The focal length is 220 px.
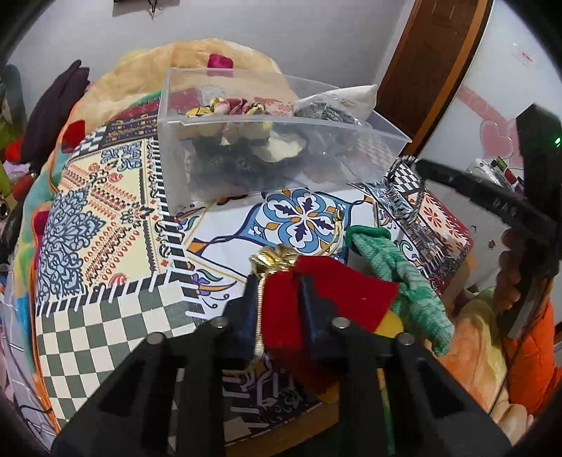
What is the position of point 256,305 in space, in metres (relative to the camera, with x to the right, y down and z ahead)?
(-0.011, 0.035, 0.092)

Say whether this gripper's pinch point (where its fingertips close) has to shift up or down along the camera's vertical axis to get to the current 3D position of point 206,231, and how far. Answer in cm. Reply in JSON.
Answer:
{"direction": "up", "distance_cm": 3.2}

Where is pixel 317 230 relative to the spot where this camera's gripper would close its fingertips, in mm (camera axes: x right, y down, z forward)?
(30, -32, 47)

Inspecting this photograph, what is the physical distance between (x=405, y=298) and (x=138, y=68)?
75.3cm

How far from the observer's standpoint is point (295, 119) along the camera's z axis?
133mm

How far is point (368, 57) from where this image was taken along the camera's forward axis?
1.430 metres

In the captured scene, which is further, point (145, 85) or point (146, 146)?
point (145, 85)

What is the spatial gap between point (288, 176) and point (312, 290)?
114 millimetres

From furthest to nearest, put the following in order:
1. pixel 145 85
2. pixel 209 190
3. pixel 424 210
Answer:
pixel 145 85 > pixel 424 210 > pixel 209 190

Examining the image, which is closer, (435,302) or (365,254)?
(435,302)

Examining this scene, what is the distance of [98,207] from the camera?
0.435 feet

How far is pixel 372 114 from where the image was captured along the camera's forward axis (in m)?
0.243

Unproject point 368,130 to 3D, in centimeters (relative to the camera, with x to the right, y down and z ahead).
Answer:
(7.8, -8.5, 16.8)

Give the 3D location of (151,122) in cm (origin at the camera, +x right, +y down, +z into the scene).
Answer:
(-17.4, -14.0, 22.7)

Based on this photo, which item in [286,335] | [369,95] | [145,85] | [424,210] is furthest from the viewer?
[145,85]

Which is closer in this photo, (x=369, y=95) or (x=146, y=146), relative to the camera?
(x=146, y=146)

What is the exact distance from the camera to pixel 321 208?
197 mm

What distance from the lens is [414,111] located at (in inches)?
56.51

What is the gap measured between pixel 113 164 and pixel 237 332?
0.209 meters

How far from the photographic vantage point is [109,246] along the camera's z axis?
11.8cm

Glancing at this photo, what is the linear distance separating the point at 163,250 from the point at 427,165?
0.747ft

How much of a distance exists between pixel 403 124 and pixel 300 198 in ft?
6.561

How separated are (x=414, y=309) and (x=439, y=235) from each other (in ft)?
0.661

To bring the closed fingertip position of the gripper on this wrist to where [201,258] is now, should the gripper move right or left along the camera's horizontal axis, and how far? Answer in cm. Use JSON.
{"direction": "left", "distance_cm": 5.3}

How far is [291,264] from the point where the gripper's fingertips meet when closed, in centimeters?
1.5

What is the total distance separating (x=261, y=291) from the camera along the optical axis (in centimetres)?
10.9

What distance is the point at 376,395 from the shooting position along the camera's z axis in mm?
41
